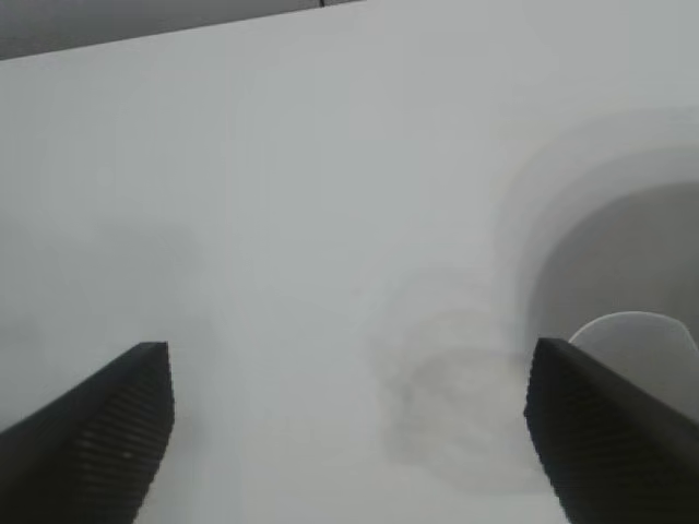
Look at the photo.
Which sits closer to the camera, point x=499, y=118 or point x=380, y=397, in this frame?
(A) point x=380, y=397
(B) point x=499, y=118
A

What's the camera depth reading for point x=435, y=140?
(A) 70 cm
(B) 135 cm
(C) 36 cm
C

Let me know the depth of point x=533, y=178.
(A) 35 cm
(B) 13 cm
(C) 21 cm
A

Which of point x=635, y=391 and point x=19, y=69 is at the front, depth-wise?
(A) point x=19, y=69
(B) point x=635, y=391
B

How far is point x=378, y=301 from point x=499, y=118?
(A) 15 cm
(B) 25 cm
A

Checking: how far is point x=378, y=301 from my camera right now?
(A) 10 cm
(B) 32 cm
(C) 59 cm
(D) 18 cm
B

